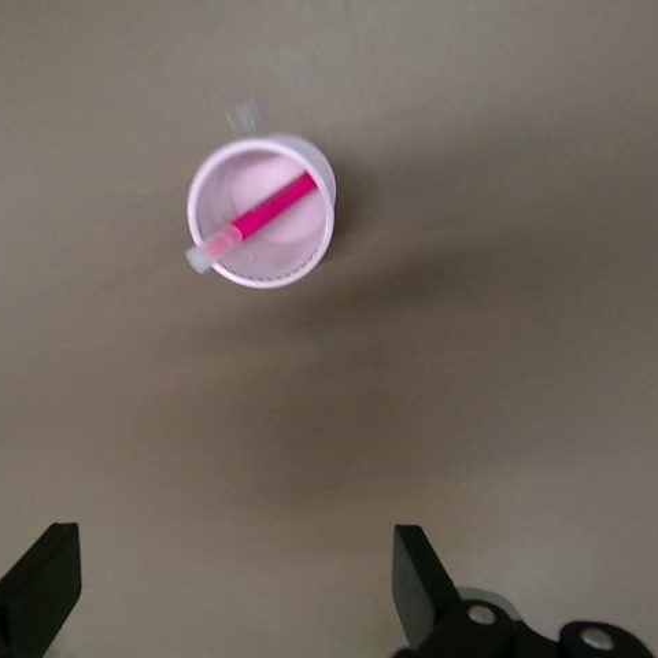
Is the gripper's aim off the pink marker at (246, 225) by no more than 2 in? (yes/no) No.
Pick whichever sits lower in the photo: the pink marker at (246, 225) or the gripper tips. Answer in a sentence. In the photo, the gripper tips appear lower than the pink marker at (246, 225).
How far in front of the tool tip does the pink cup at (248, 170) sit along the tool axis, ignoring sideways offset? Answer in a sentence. The approach depth from the fingertips to the pink cup at (248, 170) is about 24.3 cm.
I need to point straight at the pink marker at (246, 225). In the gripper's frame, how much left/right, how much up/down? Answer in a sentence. In the gripper's frame, pointing the fingers straight at the pink marker at (246, 225) calls for a shift of 0.7 cm to the left and 11.6 cm up.
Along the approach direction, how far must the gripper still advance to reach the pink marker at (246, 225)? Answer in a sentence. Projected onto the approach axis, the distance from the fingertips to the pink marker at (246, 225) comes to 18.5 cm.
